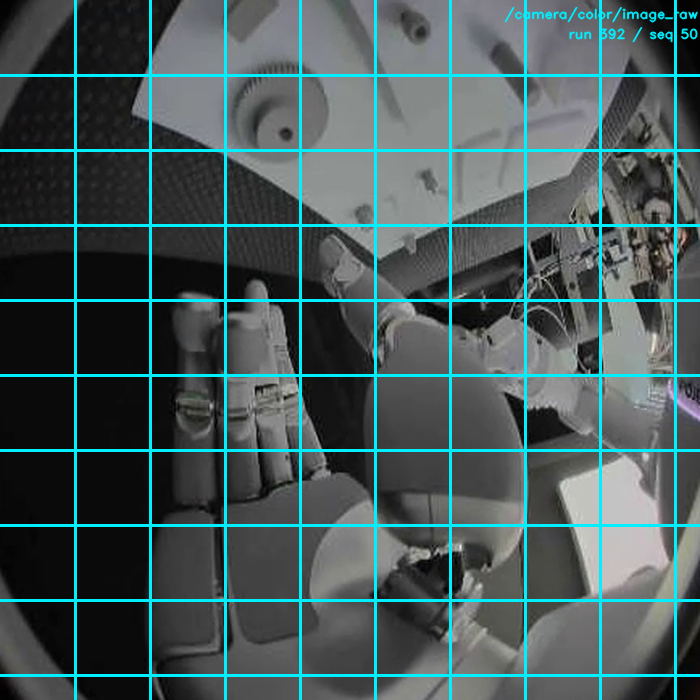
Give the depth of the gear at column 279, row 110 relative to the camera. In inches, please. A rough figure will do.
3 in.
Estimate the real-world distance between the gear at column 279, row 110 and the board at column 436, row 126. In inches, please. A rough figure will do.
5 in.
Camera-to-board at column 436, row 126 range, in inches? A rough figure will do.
6 in.
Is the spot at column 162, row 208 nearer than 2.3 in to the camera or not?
No.
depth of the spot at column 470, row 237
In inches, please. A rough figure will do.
17 in.
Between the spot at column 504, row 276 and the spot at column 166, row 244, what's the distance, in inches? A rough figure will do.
67 in.
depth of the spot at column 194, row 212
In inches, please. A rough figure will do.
6 in.
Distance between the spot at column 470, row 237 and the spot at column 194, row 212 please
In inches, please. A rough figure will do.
20 in.
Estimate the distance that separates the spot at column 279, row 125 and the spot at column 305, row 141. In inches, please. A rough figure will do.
1 in.
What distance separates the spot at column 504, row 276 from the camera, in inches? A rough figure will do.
50 in.
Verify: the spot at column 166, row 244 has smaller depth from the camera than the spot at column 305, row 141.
No.
